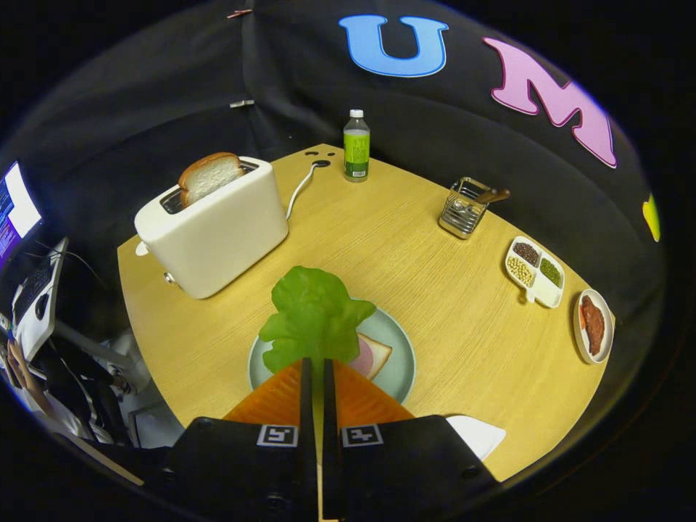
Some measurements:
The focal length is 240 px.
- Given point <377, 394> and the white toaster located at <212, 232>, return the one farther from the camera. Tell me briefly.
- I'd go with the white toaster located at <212, 232>.
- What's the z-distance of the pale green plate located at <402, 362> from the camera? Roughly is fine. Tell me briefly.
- I'd say 26 centimeters.
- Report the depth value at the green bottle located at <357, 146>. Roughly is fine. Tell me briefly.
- It's about 48 centimeters away.
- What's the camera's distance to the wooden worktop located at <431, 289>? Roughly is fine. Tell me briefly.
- It's roughly 36 centimeters from the lens.
